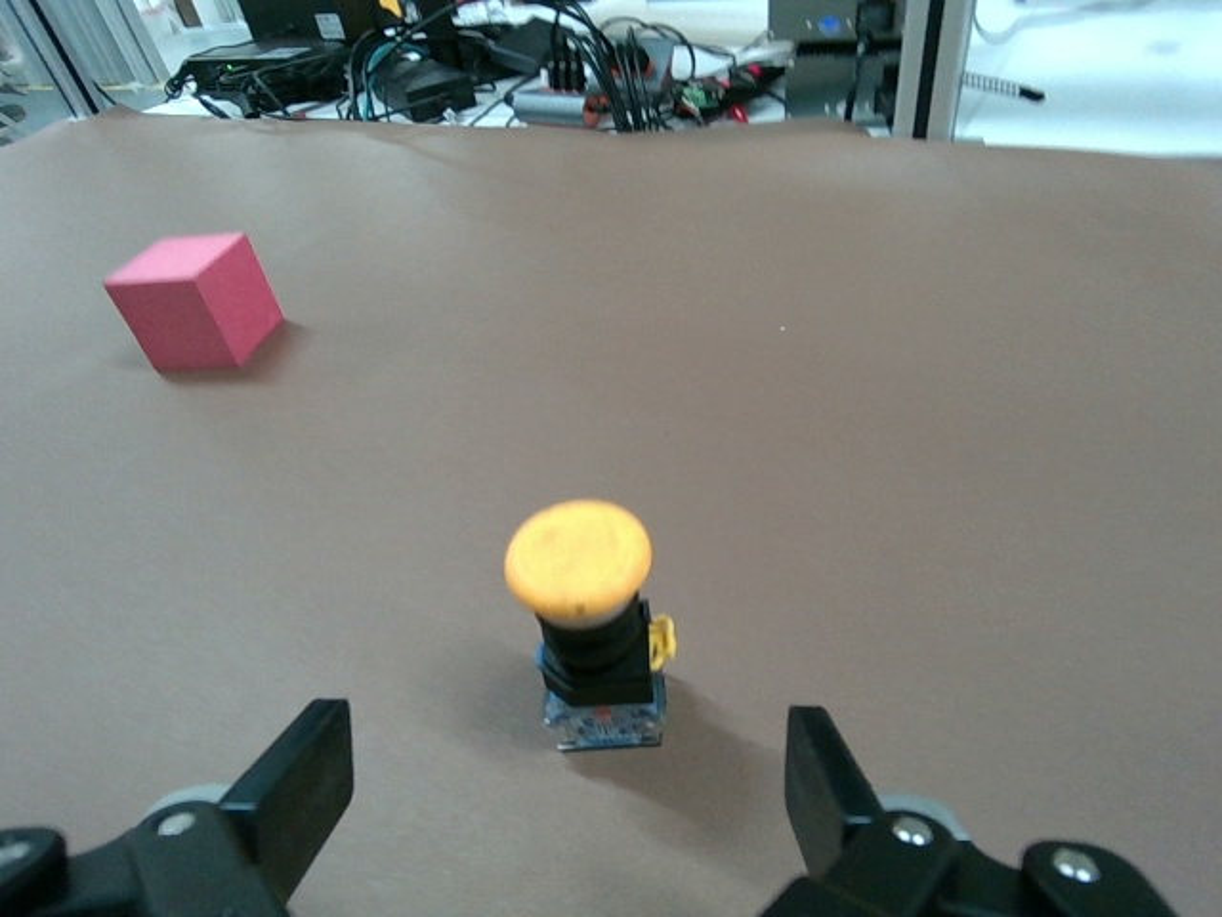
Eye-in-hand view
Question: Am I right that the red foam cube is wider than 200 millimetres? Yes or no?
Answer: No.

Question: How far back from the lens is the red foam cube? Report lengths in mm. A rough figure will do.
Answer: 412

